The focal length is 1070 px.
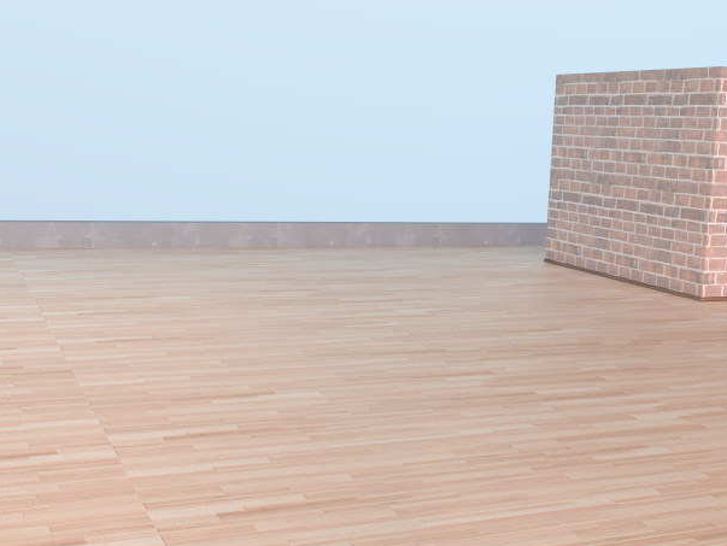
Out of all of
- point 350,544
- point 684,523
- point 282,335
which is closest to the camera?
point 350,544

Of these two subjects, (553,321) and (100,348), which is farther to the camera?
(553,321)

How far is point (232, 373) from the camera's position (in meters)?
3.14

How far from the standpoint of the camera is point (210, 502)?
207cm

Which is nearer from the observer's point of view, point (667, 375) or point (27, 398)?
point (27, 398)

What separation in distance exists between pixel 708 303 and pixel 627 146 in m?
0.99

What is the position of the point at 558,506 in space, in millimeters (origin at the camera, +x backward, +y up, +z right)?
(-2082, -463, 387)

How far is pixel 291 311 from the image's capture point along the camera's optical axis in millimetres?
4195

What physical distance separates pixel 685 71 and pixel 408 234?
7.40ft

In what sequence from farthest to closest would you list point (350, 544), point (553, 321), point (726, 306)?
point (726, 306)
point (553, 321)
point (350, 544)

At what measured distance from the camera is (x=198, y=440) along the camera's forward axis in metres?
2.47

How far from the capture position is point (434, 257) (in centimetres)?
613

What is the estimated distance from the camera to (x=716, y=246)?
4.80m

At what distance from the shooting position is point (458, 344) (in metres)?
3.66

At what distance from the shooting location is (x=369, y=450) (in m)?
2.43

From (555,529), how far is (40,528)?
0.93 m

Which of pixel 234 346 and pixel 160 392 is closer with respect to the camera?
pixel 160 392

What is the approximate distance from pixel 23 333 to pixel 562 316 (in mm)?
2039

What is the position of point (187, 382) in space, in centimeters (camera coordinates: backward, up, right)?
(-301, -31, -49)

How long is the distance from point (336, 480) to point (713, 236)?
3109 mm

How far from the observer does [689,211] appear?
4.89 meters

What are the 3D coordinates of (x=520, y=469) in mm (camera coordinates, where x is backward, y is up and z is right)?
(-2310, -430, 343)

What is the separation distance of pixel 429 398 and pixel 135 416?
2.56 feet
